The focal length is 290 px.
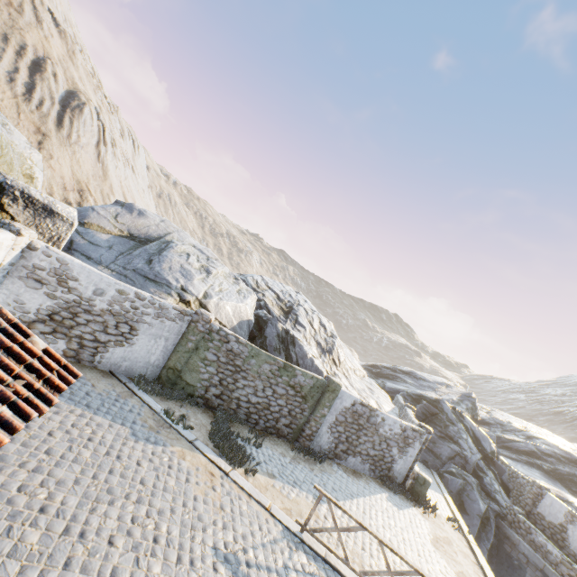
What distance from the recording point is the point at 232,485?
26.0 feet

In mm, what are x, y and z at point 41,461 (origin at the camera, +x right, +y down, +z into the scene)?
(-4838, 3387, 5660)

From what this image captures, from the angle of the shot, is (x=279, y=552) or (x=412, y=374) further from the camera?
(x=412, y=374)

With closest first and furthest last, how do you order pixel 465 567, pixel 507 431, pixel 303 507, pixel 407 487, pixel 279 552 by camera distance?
1. pixel 279 552
2. pixel 303 507
3. pixel 465 567
4. pixel 407 487
5. pixel 507 431

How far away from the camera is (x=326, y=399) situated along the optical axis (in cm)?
1244

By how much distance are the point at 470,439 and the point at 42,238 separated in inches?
1095

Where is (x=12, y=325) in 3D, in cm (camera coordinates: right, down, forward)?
(-298, 40, 311)

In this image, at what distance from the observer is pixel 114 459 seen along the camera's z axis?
261 inches

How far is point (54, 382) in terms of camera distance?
117 inches

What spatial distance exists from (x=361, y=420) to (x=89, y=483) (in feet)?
34.9

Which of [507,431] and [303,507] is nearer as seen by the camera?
[303,507]

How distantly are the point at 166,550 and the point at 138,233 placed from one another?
13.0 metres

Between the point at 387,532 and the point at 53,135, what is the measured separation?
37.4m

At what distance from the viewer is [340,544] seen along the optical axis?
801 centimetres

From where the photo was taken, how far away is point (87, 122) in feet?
101

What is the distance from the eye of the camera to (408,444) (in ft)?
45.9

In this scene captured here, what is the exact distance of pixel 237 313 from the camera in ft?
47.1

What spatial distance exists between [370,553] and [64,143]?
36994mm

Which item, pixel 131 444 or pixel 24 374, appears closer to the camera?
pixel 24 374

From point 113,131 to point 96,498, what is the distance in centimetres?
4583

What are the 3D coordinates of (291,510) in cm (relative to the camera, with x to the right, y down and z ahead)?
(9, 636, 826)

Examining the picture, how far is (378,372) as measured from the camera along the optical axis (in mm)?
33656

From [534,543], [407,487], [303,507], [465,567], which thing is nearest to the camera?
[303,507]
